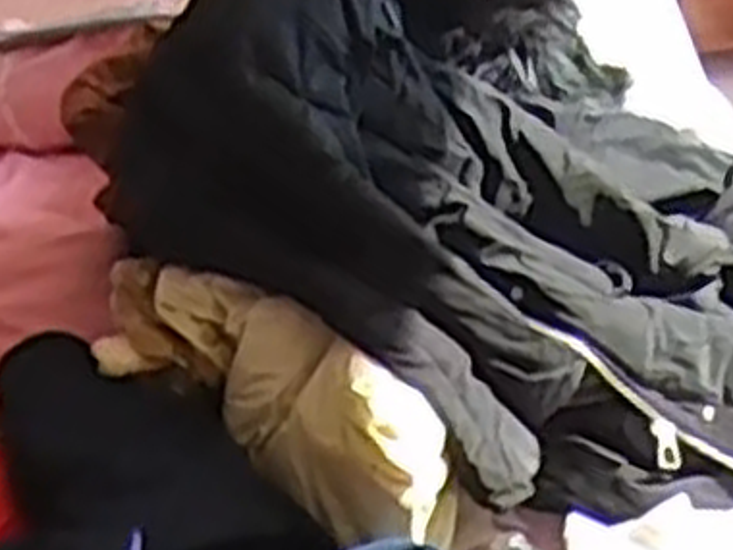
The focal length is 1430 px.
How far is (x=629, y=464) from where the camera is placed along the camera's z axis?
116.0cm

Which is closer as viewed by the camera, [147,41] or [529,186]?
[529,186]

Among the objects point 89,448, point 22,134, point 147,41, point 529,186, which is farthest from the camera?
point 22,134

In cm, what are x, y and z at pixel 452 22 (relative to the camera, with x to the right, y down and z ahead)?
(7.3, -21.7, 122.3)

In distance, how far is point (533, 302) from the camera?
3.667 feet

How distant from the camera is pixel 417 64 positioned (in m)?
1.170

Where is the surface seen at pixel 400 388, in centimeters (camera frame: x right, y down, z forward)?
(2.5, 8.2, 104.4)

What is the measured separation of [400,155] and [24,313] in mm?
406

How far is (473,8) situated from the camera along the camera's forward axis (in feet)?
4.031

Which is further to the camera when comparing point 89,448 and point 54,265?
point 54,265

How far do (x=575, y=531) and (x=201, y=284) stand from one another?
1.131ft

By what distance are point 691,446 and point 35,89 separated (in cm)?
85.0

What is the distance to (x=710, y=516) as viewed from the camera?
3.609 feet

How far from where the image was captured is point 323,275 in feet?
3.567

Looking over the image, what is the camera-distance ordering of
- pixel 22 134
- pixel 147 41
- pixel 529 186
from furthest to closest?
pixel 22 134 → pixel 147 41 → pixel 529 186

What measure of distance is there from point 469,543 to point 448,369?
0.236 m

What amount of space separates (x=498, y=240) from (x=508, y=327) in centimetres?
8.9

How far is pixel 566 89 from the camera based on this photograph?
1.243 meters

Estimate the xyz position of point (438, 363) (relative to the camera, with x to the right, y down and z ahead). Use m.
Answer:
(0.054, 0.065, 1.058)

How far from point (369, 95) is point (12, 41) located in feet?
2.182

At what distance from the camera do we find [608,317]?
44.52 inches

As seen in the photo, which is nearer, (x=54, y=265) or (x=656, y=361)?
(x=656, y=361)

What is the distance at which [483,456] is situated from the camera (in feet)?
3.552
